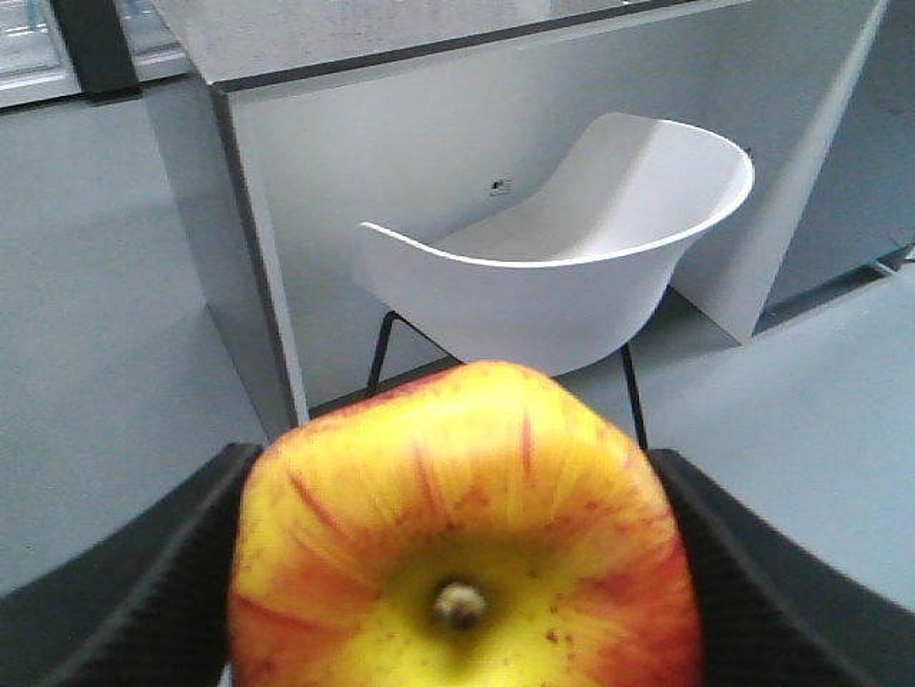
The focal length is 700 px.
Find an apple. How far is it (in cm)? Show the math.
Pixel: (459, 530)
Edges: (240, 524), (675, 524)
Span in pixels = 675 - 240 = 435 px
Real span: about 6.0 cm
Distance = focal length * real span / span in pixels = 700 * 6.0 / 435 = 9.7 cm
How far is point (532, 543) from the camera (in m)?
0.09
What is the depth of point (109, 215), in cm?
210.7
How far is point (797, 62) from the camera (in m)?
1.38
